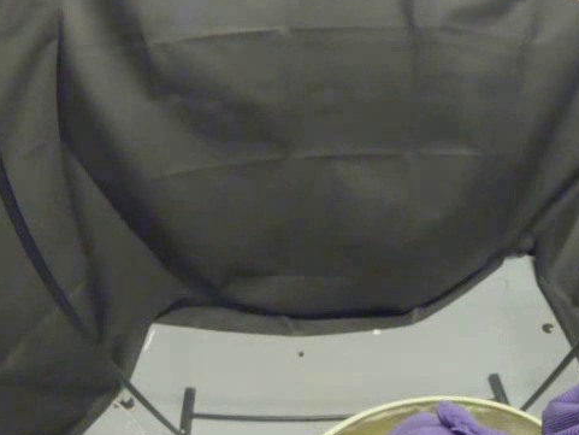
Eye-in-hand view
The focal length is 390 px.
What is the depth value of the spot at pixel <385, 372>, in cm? 86.6 centimetres
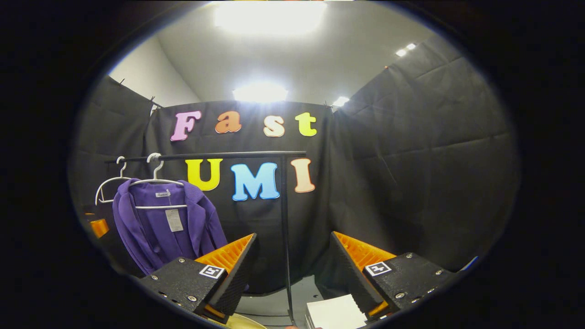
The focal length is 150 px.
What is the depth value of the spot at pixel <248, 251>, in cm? 10.9 centimetres
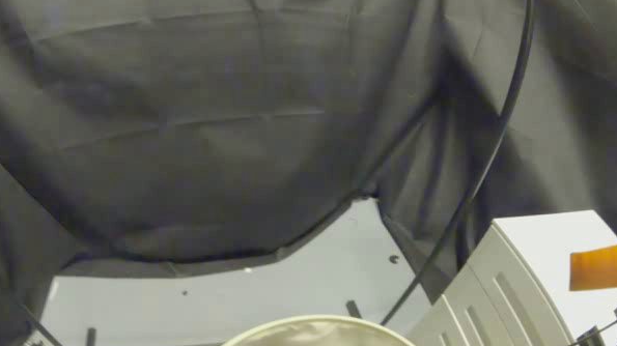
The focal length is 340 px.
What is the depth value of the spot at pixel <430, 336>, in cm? 67.9 centimetres
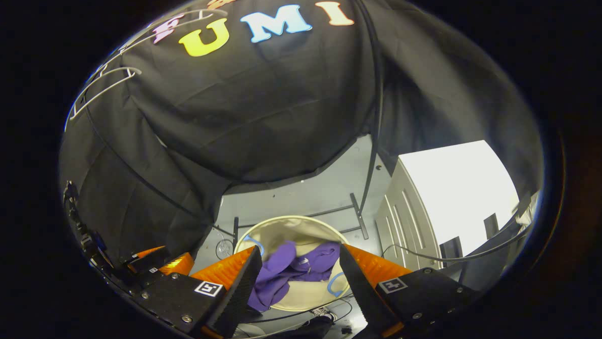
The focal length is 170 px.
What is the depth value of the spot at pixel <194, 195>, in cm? 94.3 centimetres
